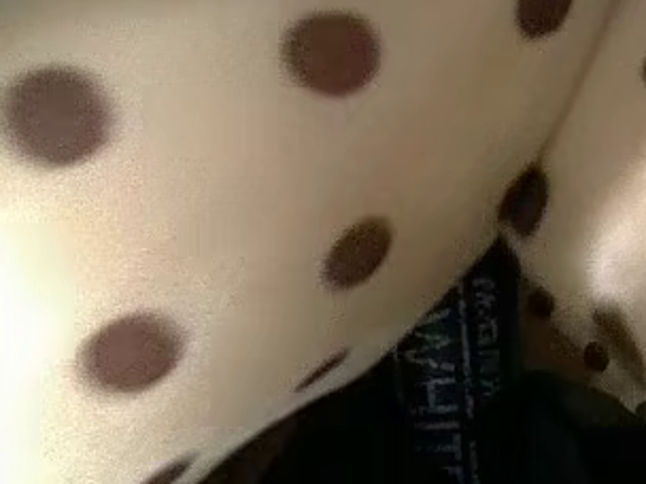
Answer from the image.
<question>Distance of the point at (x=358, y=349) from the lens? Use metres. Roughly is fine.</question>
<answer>0.07 metres.</answer>
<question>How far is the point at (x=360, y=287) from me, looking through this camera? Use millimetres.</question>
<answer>66 millimetres.</answer>
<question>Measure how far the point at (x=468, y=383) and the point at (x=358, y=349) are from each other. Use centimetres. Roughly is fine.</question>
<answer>2 centimetres.</answer>
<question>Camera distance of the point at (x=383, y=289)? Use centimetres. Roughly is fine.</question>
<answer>7 centimetres.</answer>
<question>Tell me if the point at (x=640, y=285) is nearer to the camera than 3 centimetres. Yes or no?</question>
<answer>No.</answer>
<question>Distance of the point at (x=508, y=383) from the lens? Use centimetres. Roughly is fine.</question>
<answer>9 centimetres.</answer>
